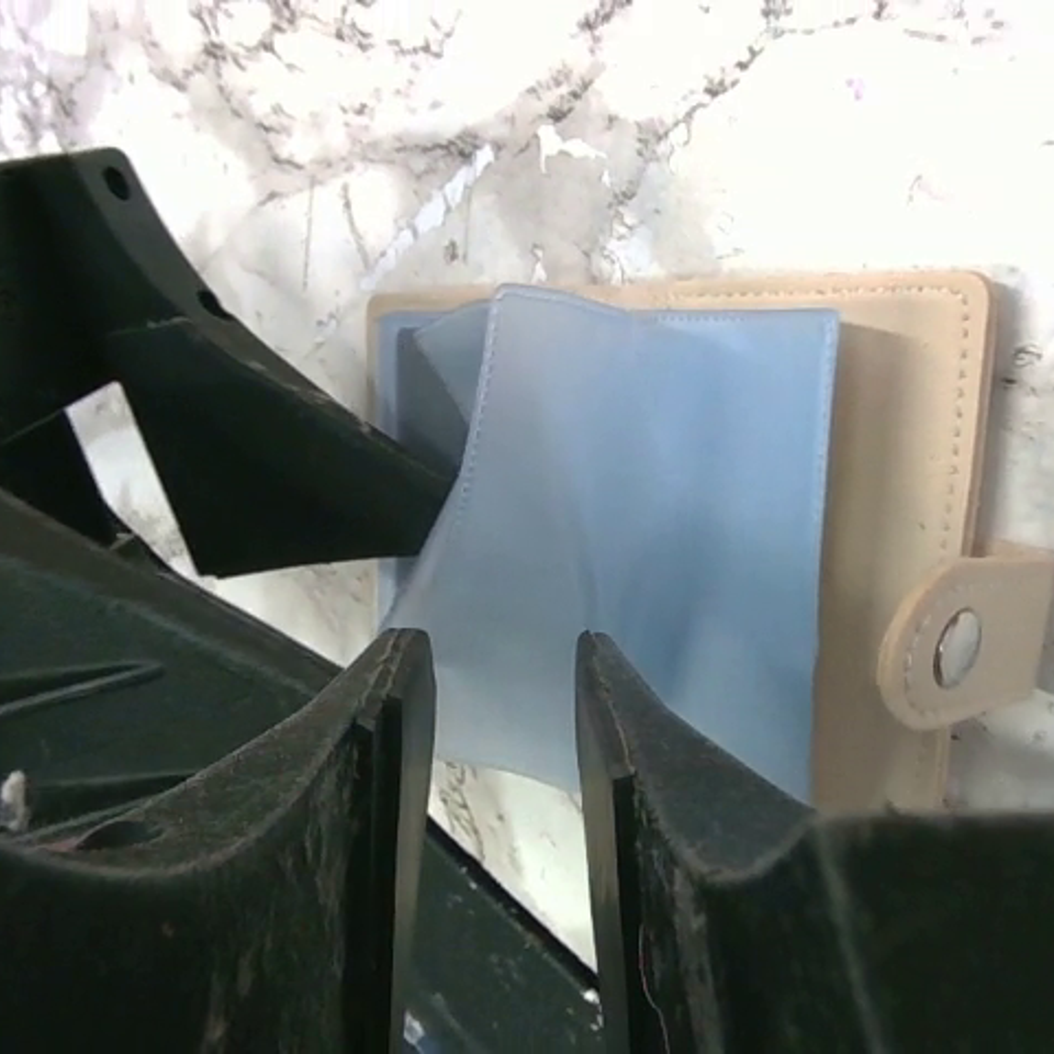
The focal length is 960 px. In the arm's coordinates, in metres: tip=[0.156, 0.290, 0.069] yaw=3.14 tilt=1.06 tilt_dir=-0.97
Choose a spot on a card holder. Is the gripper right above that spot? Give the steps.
Card holder: at (894, 400)
Where the gripper would land: (714, 611)
Gap right in the picture ~ 0.040 m
Gap up in the picture ~ 0.039 m
Picture right, in the arm's axes = (cos(yaw), sin(yaw)) = (cos(3.14), sin(3.14)) = (-1.000, 0.002)
Picture up, in the arm's axes = (-sin(yaw), cos(yaw)) = (-0.002, -1.000)
Move = gap right * picture right + gap up * picture up = 0.040 * (-1.000, 0.002) + 0.039 * (-0.002, -1.000) = (-0.040, -0.039) m
New position = tip + move = (0.156, 0.290) + (-0.040, -0.039) = (0.116, 0.251) m
Length of the move = sqrt((-0.040)**2 + (-0.039)**2) = 0.056 m
Lined up (within 0.02 m)? 0.056 >= 0.02, so no
